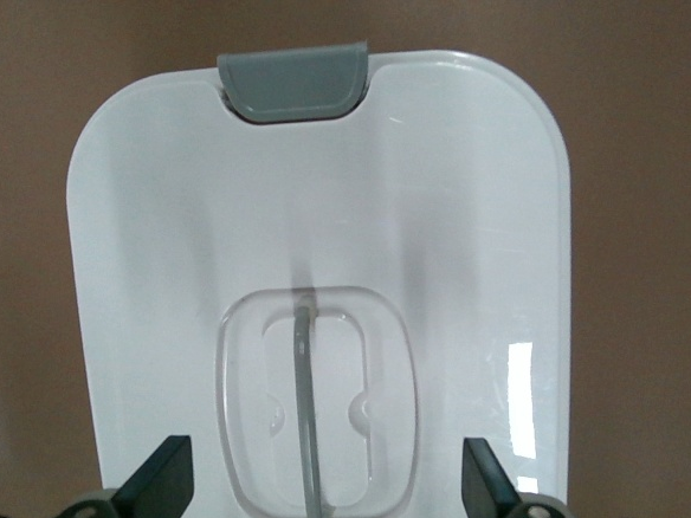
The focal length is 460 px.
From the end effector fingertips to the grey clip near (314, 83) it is 151 millimeters.
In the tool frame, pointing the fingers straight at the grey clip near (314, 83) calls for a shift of 7 millimeters to the left and 145 millimeters up.
